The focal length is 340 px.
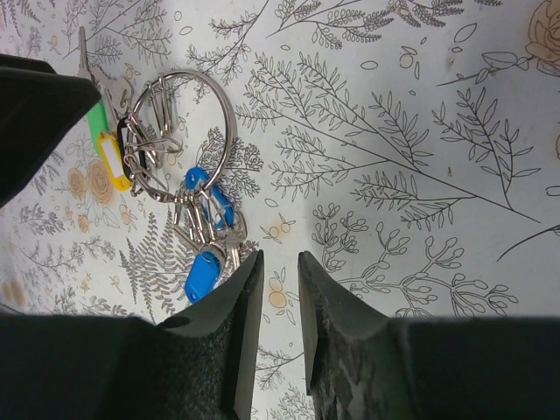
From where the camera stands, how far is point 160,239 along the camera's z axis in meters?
0.266

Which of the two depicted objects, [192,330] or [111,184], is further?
[111,184]

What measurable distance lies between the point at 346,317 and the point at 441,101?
111 mm

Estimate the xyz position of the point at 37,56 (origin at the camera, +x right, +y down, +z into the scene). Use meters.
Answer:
(-0.228, -0.146, 0.314)

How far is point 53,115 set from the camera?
17.2 centimetres

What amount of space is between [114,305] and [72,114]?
20.9cm

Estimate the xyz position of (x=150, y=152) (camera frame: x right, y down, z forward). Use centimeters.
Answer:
(-9.7, -4.5, 25.0)

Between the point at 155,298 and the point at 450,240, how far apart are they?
0.233 metres

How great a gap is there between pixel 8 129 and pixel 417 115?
187mm

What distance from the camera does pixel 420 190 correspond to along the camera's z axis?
155 mm

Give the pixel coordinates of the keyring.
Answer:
(179,131)

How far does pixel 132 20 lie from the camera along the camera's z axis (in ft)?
0.773

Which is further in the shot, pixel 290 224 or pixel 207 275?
pixel 207 275

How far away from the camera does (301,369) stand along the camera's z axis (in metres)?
0.214

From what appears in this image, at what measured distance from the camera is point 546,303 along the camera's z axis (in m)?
0.137

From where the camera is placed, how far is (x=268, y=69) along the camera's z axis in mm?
186

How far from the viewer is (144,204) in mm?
268

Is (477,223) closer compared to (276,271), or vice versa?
(477,223)
